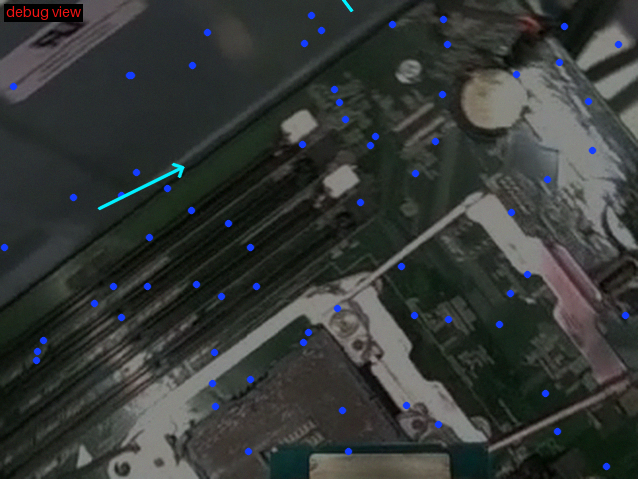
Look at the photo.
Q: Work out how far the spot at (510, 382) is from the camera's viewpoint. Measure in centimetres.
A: about 23.6 centimeters
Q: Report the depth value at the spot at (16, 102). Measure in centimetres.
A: about 14.6 centimeters
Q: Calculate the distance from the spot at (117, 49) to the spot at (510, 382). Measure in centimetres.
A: about 15.3 centimeters
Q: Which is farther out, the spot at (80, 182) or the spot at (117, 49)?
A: the spot at (80, 182)
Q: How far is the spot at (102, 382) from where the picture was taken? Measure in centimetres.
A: about 24.1 centimeters
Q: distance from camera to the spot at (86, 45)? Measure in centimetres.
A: about 14.4 centimeters
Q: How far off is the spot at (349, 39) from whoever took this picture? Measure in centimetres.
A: about 24.2 centimeters
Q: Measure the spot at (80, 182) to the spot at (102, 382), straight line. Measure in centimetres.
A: about 7.1 centimeters
